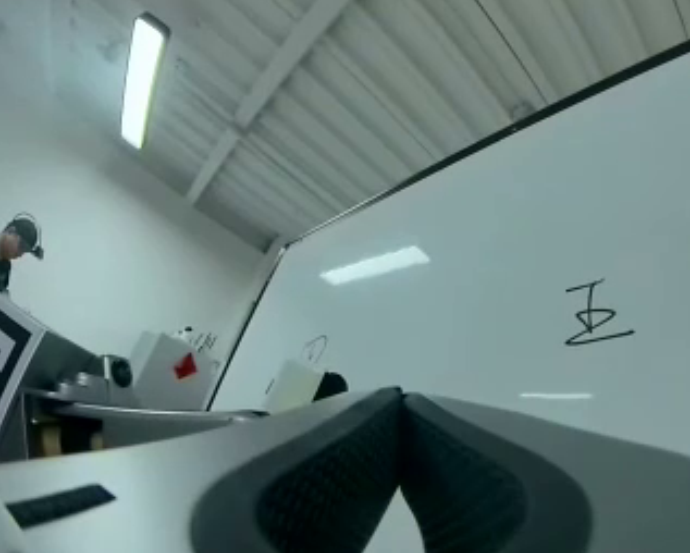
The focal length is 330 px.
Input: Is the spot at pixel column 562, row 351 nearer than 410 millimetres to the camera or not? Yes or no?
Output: Yes.
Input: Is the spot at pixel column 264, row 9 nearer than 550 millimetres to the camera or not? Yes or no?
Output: No.
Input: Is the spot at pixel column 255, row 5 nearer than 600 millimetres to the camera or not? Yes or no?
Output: No.
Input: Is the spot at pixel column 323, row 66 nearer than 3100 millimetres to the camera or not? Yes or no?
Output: Yes.
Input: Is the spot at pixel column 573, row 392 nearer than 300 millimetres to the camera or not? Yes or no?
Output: Yes.
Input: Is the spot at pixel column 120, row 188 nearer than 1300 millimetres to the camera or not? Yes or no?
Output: No.
